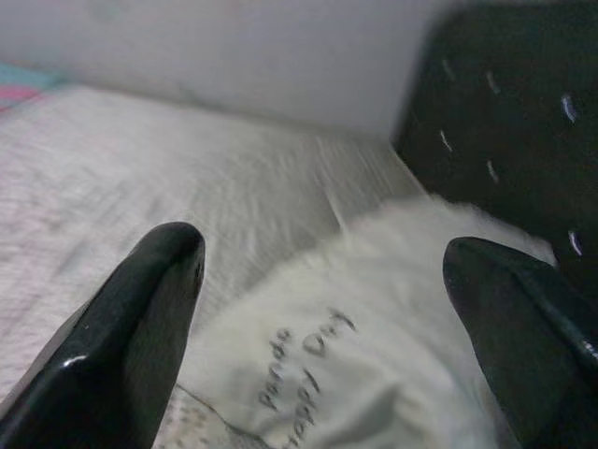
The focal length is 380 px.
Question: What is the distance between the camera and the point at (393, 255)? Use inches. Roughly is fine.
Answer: It's roughly 19 inches from the lens.

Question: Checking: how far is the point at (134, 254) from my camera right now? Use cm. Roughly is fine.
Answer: Estimated at 8 centimeters.

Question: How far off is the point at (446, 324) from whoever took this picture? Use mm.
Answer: Depth: 393 millimeters.

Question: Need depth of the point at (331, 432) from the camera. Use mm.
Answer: Its depth is about 337 millimeters.

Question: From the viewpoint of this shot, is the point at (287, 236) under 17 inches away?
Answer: no

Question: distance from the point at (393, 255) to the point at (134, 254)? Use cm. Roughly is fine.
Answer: Close to 43 centimeters.

